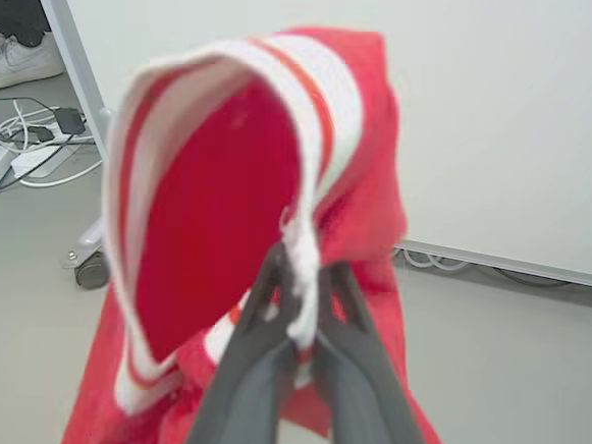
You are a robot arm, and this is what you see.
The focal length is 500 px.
1. How much distance separates the camera from the surface at x=423, y=90?
A. 1.12 metres B. 0.58 metres
B
2. From this vantage point, how far off is the surface at x=415, y=299?
A. 1.17 metres B. 0.74 metres
B
3. From the camera's point of view, is the surface at x=64, y=287 or the surface at x=524, y=376 farther away?
A. the surface at x=64, y=287 B. the surface at x=524, y=376
A
4. farther from camera: the surface at x=475, y=112 or the surface at x=527, y=5?
A. the surface at x=527, y=5 B. the surface at x=475, y=112
B
5. How far away does the surface at x=20, y=339 sit from the point where this was shot?
A. 0.76 metres B. 1.32 metres C. 2.30 metres
A
6. Using depth, how far is the surface at x=475, y=112 from the surface at x=415, y=299?
A. 0.96 metres B. 0.54 metres C. 0.30 metres D. 1.72 metres
C
